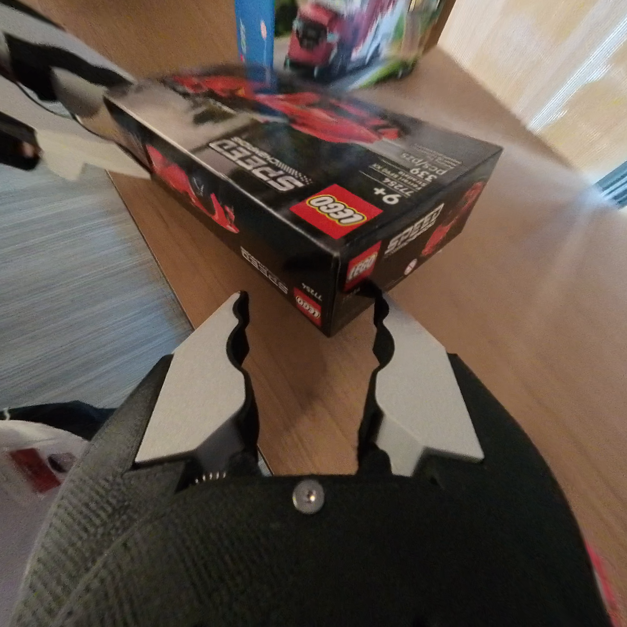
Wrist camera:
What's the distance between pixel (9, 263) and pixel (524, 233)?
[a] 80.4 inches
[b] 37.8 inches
[a] 80.4 inches
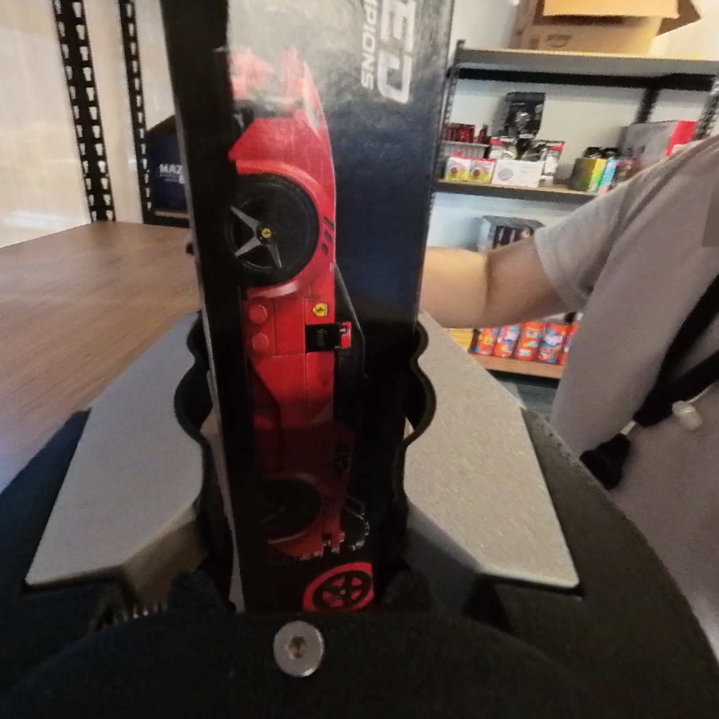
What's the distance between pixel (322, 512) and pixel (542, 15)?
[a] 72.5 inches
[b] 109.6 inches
[b] 109.6 inches
